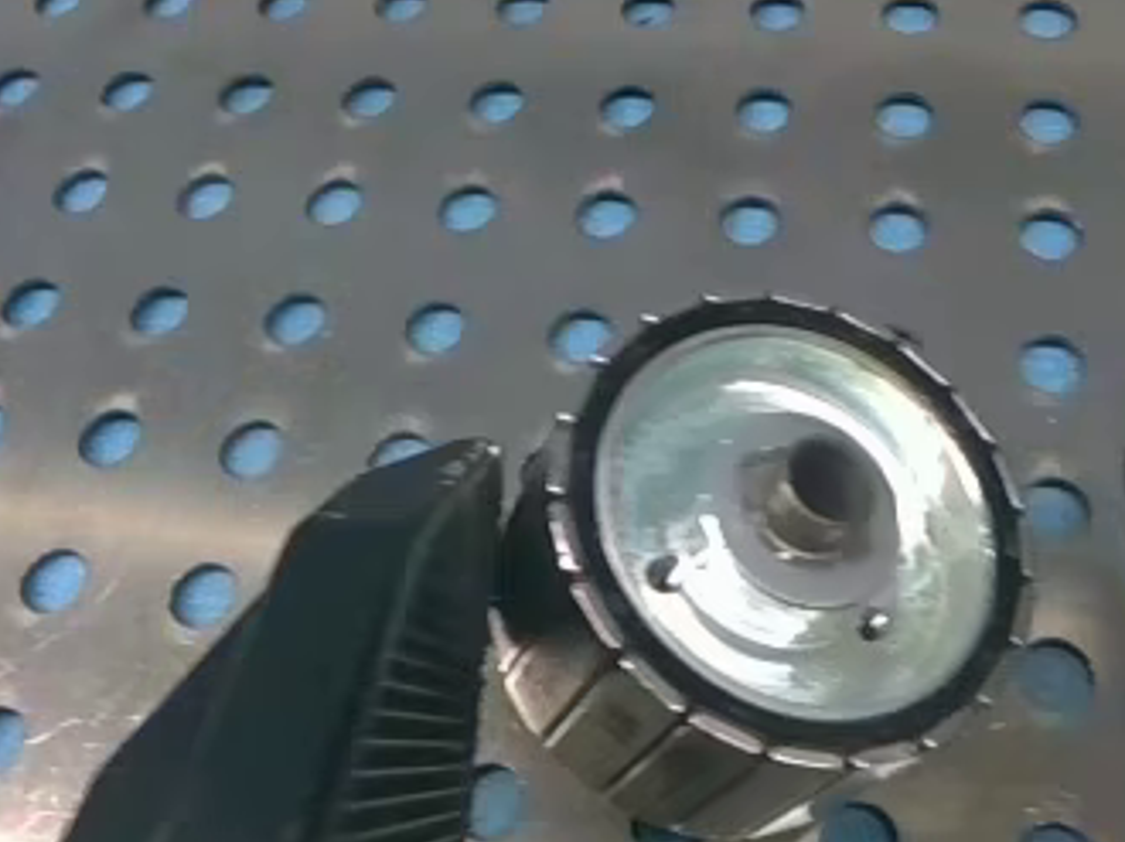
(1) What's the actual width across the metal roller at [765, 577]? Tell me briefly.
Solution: For the metal roller at [765, 577], the width is 3.7 cm.
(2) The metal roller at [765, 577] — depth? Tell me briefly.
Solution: The camera is separated from the metal roller at [765, 577] by 10.1 cm.
